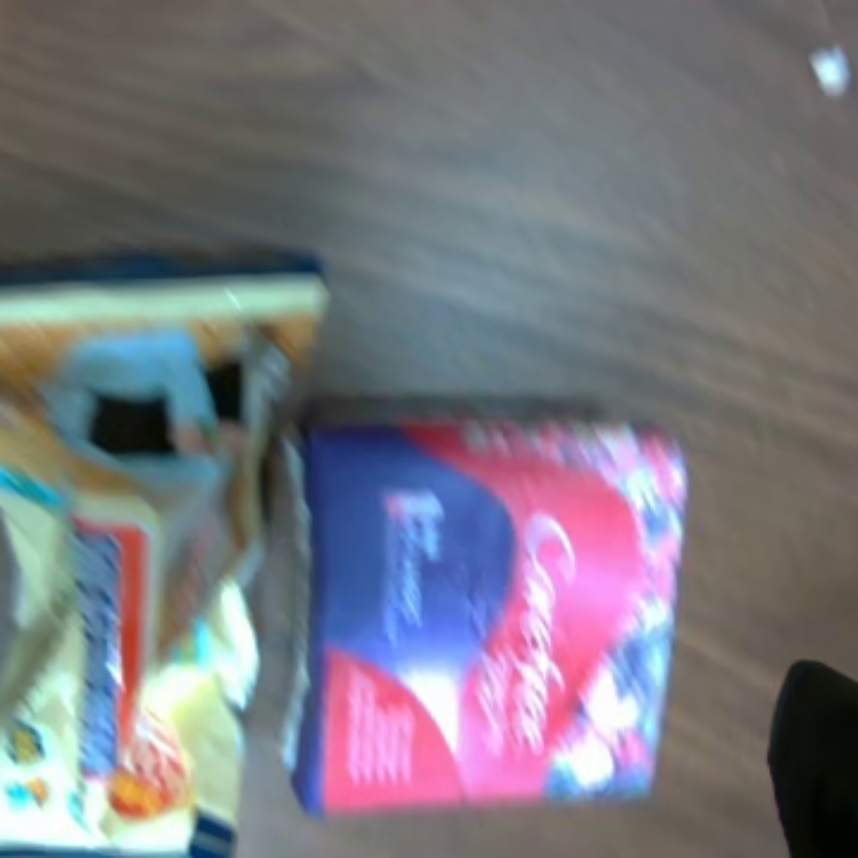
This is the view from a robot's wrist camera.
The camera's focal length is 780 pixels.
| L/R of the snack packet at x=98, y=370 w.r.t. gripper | left |
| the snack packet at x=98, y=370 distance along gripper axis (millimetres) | 130 |
